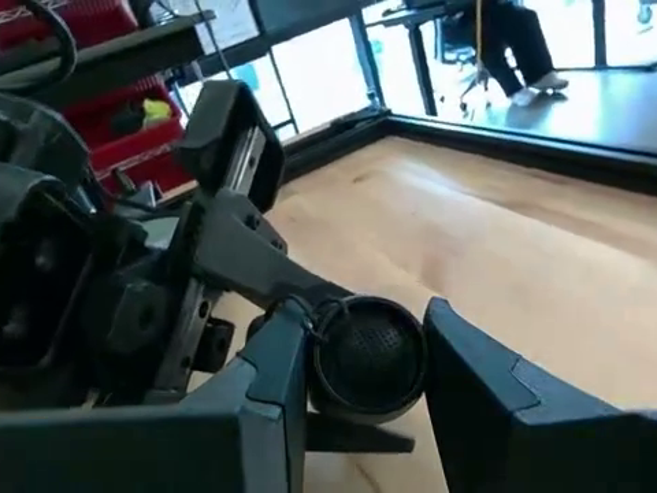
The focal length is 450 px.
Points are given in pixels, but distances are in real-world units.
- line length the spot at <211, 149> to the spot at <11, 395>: 99 mm
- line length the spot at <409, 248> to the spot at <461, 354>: 198 mm
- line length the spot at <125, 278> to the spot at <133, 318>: 13 mm
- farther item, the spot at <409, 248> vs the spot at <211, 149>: the spot at <409, 248>
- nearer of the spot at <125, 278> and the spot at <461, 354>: the spot at <461, 354>
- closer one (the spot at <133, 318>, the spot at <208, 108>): the spot at <133, 318>
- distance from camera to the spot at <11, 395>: 126 mm
